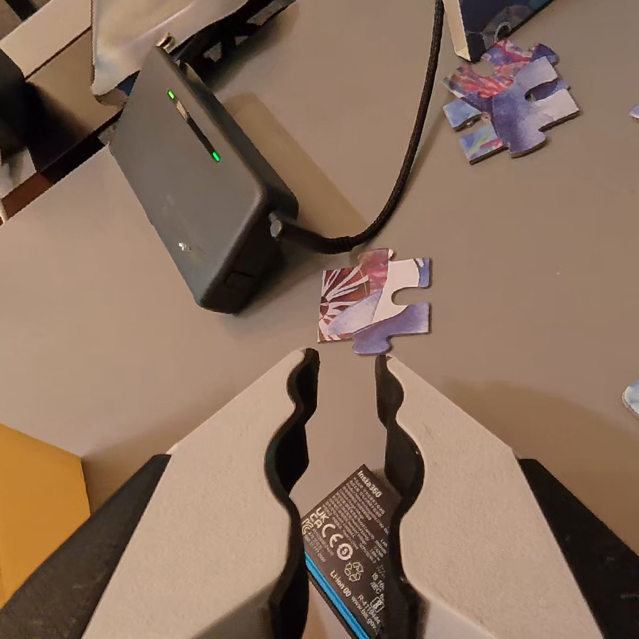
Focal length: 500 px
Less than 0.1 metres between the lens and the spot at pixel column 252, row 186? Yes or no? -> no
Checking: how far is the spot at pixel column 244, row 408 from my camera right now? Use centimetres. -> 10.9
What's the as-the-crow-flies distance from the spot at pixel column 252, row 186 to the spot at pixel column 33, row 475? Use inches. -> 5.5
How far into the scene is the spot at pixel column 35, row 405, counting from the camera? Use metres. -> 0.258
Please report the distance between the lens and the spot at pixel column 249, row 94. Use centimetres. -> 30.4
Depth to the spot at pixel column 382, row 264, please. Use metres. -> 0.219
